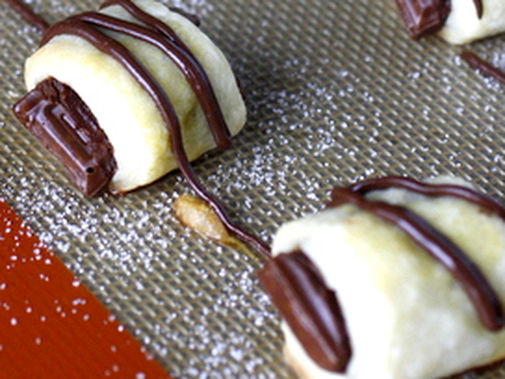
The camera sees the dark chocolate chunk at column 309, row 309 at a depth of 12 inches.
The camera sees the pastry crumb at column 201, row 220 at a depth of 14 inches.
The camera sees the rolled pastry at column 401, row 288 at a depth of 12 inches.
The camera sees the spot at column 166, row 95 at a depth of 14 inches.
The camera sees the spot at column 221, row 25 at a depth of 15 inches.
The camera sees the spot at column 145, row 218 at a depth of 14 inches.
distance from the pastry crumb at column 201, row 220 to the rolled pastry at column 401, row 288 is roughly 2 inches
